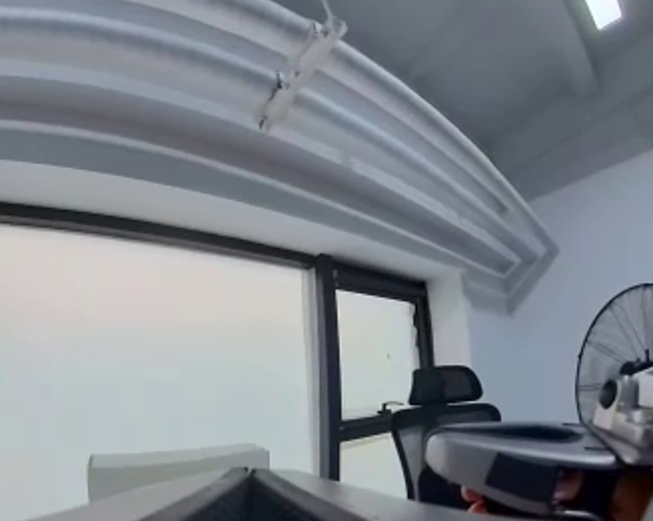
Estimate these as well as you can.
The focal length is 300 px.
Who's closer to the camera, the point at [224, 96] or the point near [176, 470]? Answer: The point near [176, 470] is the nearer one.
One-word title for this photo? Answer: Workspace
How far from the camera would you say the point at [304, 292] is, in centimetres? Answer: Close to 157.3 cm.
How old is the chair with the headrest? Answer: can't tell from the photo
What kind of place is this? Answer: an indoor room, likely an office
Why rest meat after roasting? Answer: Resting lets the juices settle back into the meat, so less runs out when you cut it.
What is the distance between the camera and the point at [254, 98], in centimetres? Answer: I'd say 91.8 cm.
Which is nearest the camera out of the point at [482, 300] and the point at [366, 452]? Answer: It's the point at [366, 452].
